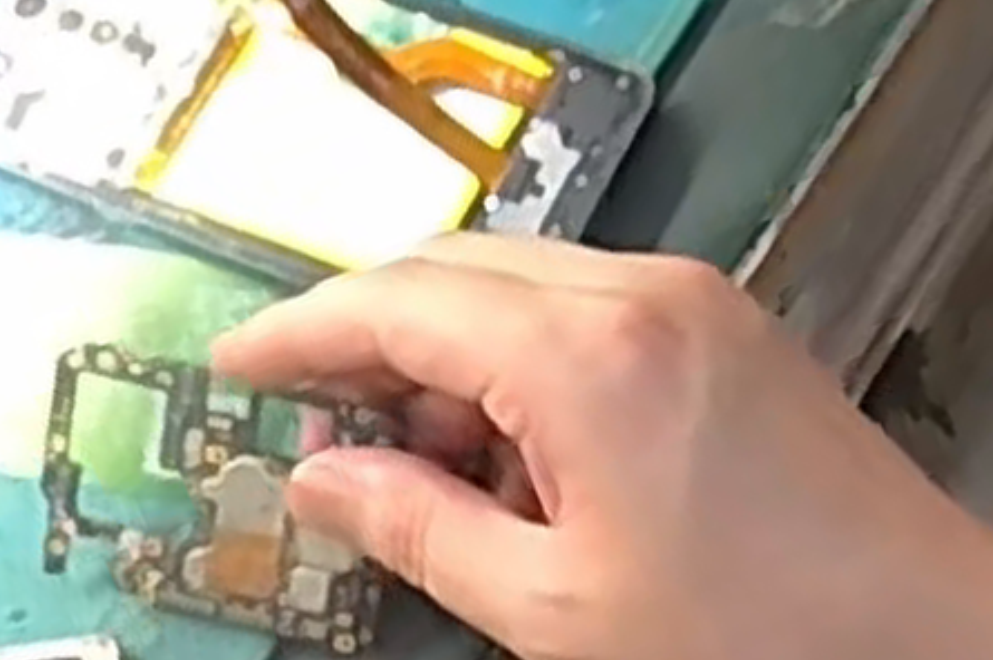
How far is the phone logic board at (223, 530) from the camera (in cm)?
34.2
